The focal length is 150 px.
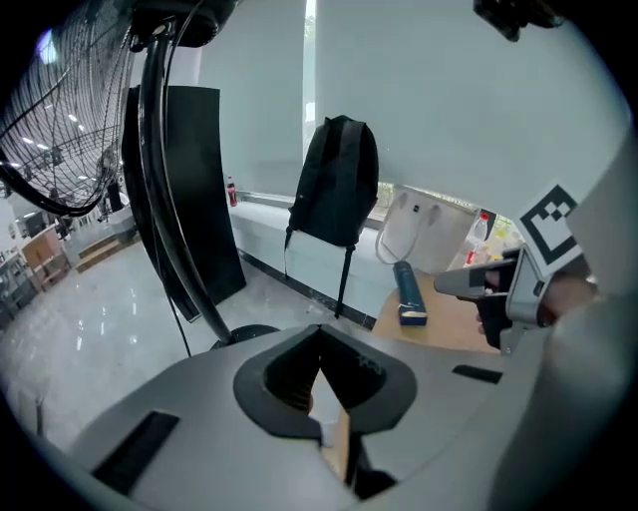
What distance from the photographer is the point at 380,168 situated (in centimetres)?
55.5

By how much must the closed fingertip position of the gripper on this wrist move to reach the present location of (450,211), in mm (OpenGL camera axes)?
(322, 159, -187)

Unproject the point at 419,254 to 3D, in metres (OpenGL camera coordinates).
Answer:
(0.295, -0.002, -0.389)

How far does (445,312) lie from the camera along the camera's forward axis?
0.750 feet

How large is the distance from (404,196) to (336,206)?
0.254 meters

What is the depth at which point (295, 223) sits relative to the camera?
638 mm

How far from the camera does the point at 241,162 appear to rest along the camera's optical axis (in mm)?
960

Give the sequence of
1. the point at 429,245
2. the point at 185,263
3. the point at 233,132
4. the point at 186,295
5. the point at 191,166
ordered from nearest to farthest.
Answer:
the point at 185,263
the point at 429,245
the point at 191,166
the point at 186,295
the point at 233,132

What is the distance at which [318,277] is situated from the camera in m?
0.707

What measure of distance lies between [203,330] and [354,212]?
858mm

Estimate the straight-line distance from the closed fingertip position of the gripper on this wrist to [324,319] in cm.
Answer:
66.9

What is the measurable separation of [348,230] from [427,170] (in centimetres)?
39.6

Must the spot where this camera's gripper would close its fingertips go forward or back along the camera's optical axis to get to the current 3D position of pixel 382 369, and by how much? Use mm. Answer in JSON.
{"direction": "back", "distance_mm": 56}

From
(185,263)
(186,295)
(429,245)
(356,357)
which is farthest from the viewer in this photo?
(186,295)

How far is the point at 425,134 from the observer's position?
0.398 metres

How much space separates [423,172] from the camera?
46.7 cm

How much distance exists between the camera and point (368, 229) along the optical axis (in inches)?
28.33

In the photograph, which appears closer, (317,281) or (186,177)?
(186,177)

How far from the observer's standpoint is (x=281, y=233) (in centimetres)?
70.9

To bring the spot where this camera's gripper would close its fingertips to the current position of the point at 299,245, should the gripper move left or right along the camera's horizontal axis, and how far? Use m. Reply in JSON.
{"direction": "left", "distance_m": 0.088}

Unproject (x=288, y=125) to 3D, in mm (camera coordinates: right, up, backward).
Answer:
(-152, 682, -654)

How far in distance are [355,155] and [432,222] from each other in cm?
29.4

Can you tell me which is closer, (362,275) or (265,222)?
(362,275)

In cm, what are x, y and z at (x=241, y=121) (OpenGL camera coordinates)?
(-53.5, 93.8, -80.0)

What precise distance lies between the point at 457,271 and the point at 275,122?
102.1 centimetres

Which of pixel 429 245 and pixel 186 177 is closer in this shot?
pixel 429 245

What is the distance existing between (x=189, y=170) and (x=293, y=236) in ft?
1.695
